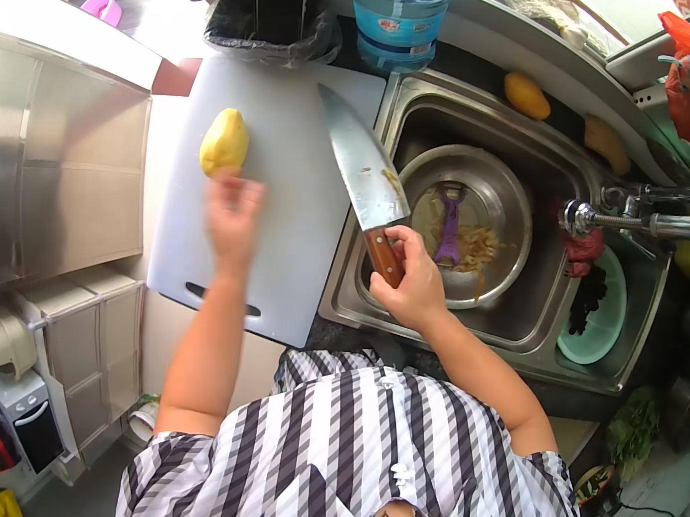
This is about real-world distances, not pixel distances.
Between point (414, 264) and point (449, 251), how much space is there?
351 mm

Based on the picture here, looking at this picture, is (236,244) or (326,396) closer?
(326,396)

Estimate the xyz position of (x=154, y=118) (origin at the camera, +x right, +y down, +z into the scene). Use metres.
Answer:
(-0.951, -0.738, 1.224)

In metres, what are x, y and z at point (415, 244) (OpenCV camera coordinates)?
(0.081, -0.016, 0.349)

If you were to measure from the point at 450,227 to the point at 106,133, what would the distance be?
143.2 cm

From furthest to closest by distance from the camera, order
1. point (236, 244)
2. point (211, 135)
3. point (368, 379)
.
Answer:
point (211, 135), point (236, 244), point (368, 379)

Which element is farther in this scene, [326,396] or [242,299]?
[242,299]

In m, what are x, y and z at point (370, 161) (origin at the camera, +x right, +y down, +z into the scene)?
(0.037, -0.135, 0.409)

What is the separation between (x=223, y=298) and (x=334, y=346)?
21.4cm

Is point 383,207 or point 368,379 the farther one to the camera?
point 383,207

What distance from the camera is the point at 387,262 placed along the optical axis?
0.384m

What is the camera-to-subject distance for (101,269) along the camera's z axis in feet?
3.541

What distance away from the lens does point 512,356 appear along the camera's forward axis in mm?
508

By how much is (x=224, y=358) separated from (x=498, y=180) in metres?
0.614

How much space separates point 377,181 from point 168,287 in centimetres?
39.0

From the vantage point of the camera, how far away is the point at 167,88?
1.196m

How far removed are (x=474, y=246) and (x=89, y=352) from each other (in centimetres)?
152.4

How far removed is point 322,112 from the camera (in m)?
0.418

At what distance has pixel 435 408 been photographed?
0.249 m

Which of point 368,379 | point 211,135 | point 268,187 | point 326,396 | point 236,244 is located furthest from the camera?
point 268,187

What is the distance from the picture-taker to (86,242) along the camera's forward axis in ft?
3.085

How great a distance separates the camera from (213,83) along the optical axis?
419mm

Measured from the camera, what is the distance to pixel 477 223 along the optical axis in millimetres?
671
